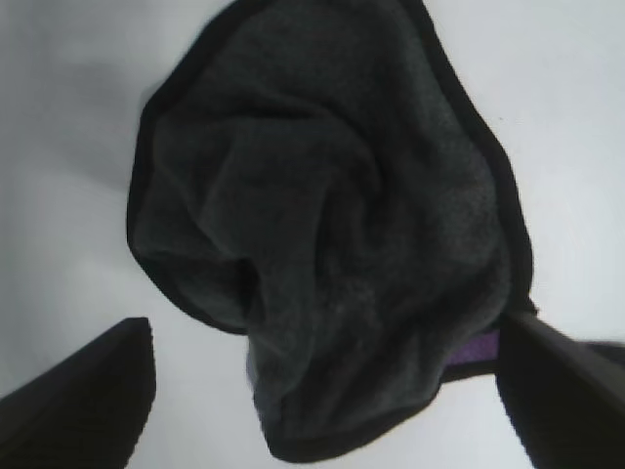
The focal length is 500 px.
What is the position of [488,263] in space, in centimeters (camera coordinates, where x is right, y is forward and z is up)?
(6.8, 19.7, -1.6)

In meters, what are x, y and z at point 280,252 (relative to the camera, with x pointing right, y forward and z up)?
(-0.011, 0.159, -0.009)

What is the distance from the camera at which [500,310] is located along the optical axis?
0.200 m

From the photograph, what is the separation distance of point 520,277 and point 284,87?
0.120 metres

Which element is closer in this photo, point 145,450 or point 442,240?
point 442,240

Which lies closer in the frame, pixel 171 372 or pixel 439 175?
pixel 439 175

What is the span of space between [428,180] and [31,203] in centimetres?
15.9

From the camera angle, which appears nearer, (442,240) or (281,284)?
(281,284)

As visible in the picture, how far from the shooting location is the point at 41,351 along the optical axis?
8.68 inches

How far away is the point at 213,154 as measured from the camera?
179 mm

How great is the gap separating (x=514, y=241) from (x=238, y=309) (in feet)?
0.369

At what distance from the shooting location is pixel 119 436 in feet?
0.317

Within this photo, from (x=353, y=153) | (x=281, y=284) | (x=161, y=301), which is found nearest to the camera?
(x=281, y=284)

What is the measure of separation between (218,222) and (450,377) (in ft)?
0.397

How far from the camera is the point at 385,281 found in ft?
0.640

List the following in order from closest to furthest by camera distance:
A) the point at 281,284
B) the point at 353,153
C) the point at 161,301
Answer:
the point at 281,284
the point at 353,153
the point at 161,301

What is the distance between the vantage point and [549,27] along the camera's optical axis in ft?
0.618

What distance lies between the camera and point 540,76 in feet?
0.630

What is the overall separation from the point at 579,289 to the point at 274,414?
13.8 centimetres

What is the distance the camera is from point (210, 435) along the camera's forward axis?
0.224m

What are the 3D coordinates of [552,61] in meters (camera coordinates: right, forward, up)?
(0.089, 0.191, 0.061)

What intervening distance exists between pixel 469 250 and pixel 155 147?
0.125 m

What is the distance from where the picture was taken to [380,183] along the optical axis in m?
0.190
